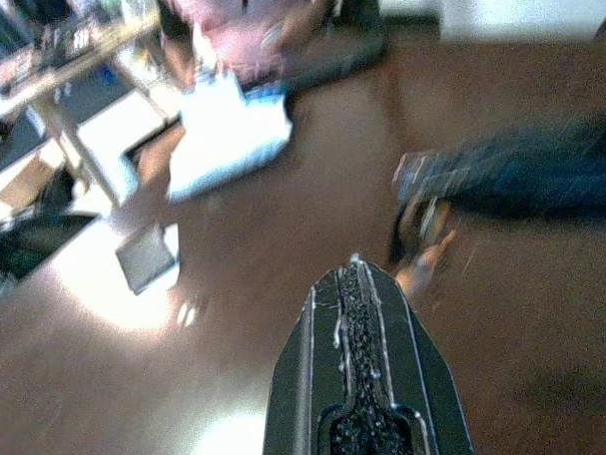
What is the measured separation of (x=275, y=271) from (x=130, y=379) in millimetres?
131

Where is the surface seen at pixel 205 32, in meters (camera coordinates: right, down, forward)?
(-0.236, -0.473, 0.994)

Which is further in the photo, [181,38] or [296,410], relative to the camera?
[181,38]

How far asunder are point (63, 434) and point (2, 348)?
161 millimetres

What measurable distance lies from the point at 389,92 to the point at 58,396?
42.1cm

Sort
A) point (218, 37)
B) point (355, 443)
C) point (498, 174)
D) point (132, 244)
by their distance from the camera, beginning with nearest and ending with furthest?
1. point (355, 443)
2. point (498, 174)
3. point (132, 244)
4. point (218, 37)

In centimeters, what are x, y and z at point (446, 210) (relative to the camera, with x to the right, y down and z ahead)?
(5.0, -0.6, 14.3)

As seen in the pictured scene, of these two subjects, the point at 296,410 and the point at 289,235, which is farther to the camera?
the point at 289,235

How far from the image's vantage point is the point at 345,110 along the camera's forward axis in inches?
18.15

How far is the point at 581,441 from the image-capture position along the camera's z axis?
16.5 centimetres

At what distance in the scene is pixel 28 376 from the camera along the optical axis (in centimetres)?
34.4

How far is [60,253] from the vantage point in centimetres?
48.1

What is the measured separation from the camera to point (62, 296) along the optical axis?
41.4 centimetres

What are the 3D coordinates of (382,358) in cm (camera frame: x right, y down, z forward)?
(1.4, 2.3, 7.1)

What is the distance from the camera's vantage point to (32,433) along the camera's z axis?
0.968ft

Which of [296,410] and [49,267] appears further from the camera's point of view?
[49,267]

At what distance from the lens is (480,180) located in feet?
0.435

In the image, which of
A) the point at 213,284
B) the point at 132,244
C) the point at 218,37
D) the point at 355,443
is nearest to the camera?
the point at 355,443

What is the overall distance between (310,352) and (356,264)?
3.3cm

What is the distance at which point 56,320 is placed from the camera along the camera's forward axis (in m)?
0.389

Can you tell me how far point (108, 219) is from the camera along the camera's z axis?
0.493 meters

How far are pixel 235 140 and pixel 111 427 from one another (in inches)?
11.43

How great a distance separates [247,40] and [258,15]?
60 mm
